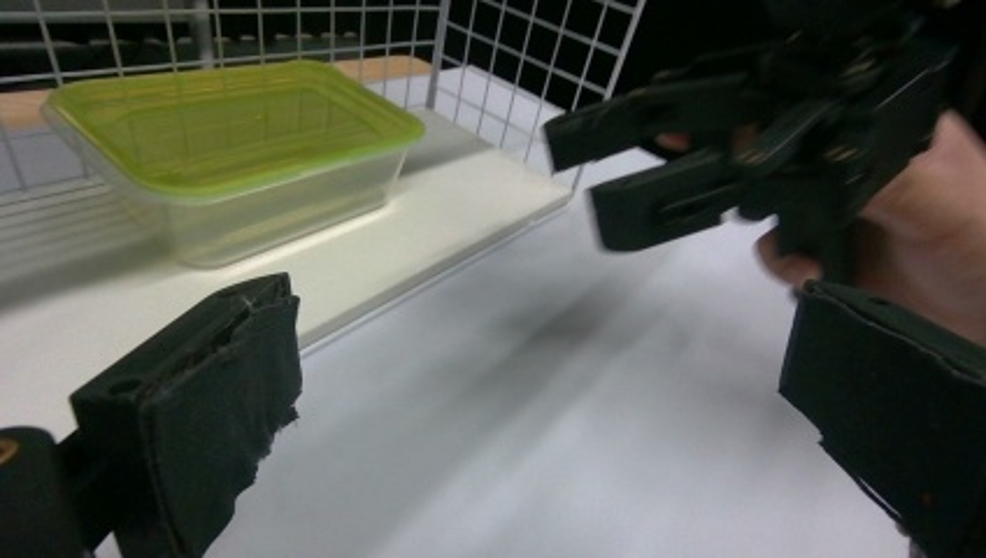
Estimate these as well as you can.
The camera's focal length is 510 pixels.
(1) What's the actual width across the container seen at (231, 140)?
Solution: 13.2 cm
